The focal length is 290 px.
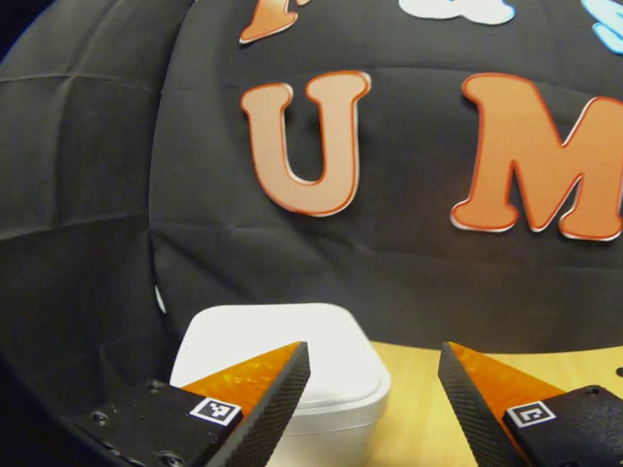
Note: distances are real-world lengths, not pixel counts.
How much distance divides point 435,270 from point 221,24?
98.1 cm

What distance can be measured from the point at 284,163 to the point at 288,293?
35.8cm

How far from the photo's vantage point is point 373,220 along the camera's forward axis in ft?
1.750

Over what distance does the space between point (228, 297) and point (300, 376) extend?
2.343 feet

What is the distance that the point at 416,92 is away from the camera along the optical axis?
1.406 feet

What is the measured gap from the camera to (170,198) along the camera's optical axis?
0.776 meters

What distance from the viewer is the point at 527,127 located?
0.342 m

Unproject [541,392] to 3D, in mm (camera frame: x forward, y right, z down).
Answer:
(67, 86, 78)

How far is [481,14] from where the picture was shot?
1.031ft

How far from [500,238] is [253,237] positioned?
1.823 feet

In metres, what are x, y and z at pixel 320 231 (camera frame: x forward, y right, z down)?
(0.603, 0.018, -0.004)

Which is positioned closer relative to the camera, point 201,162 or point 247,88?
point 247,88

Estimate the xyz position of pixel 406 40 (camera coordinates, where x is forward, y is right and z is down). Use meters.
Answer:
(0.412, 0.165, -0.438)

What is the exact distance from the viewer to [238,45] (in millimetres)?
593

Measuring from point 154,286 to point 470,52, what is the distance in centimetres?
115.2

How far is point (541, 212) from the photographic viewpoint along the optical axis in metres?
0.373

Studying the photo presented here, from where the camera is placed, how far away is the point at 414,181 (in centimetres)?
47.7

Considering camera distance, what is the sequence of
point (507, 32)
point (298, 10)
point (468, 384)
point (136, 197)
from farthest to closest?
1. point (136, 197)
2. point (298, 10)
3. point (507, 32)
4. point (468, 384)

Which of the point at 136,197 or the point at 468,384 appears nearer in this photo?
the point at 468,384

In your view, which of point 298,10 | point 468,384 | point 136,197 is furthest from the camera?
point 136,197

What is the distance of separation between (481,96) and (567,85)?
0.187 meters

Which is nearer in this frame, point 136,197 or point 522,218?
point 522,218

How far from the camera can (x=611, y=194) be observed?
0.918 feet
